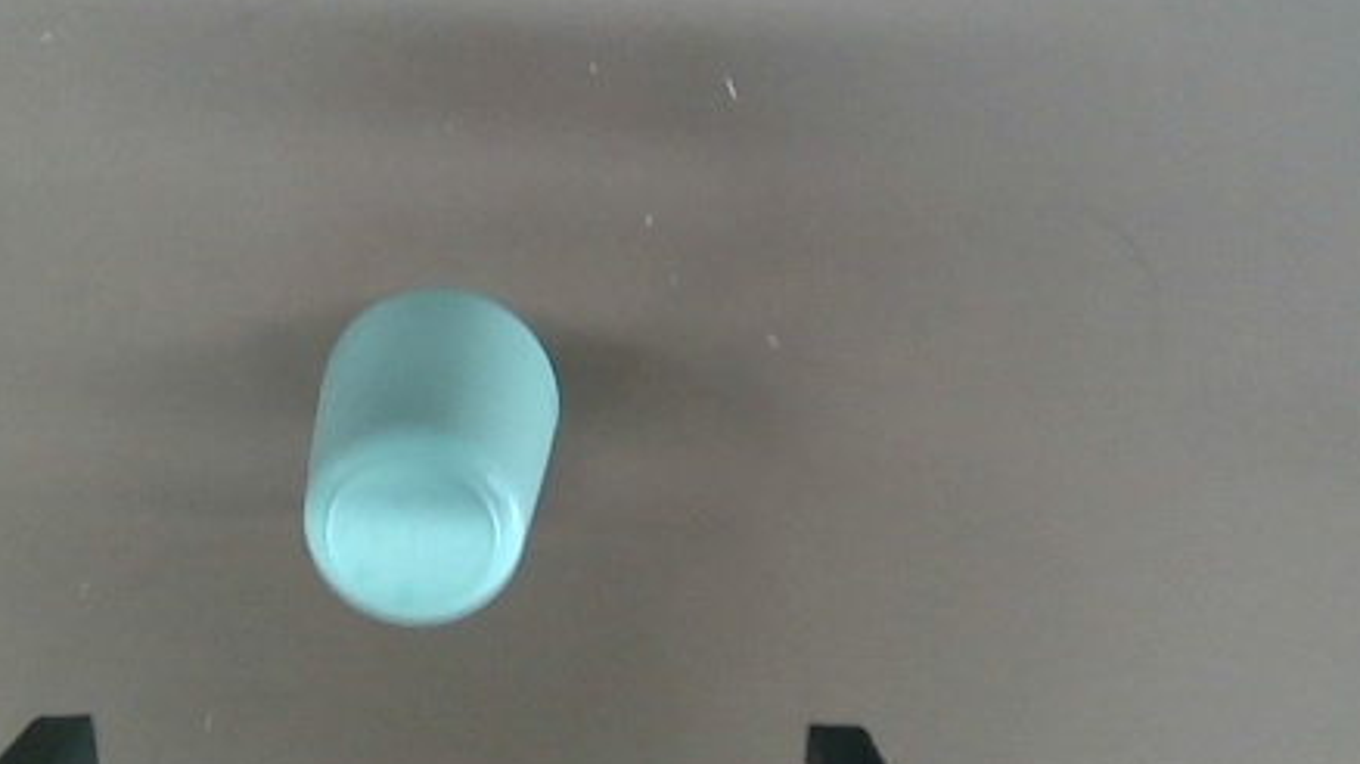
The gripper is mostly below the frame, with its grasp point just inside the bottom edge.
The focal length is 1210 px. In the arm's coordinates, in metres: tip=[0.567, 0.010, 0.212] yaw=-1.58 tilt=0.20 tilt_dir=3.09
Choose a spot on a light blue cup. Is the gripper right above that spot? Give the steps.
Light blue cup: at (436, 411)
Going straight down, the gripper lands at: (507, 296)
Gap right in the picture ≈ -0.016 m
Gap up in the picture ≈ -0.009 m
Picture right, in the arm's axes = (cos(yaw), sin(yaw)) = (cos(-1.58), sin(-1.58)) = (-0.009, -1.000)
Picture up, in the arm's axes = (-sin(yaw), cos(yaw)) = (1.000, -0.009)
Move = gap right × picture right + gap up × picture up = -0.016 × (-0.009, -1.000) + (-0.009) × (1.000, -0.009) = (-0.009, 0.016) m
Target = tip + move = (0.567, 0.010) + (-0.009, 0.016) = (0.558, 0.026) m
Length of the move = √((-0.009)² + 0.016²) = 0.018 m
Lined up (within 0.02 m)? 0.018 < 0.02, so yes
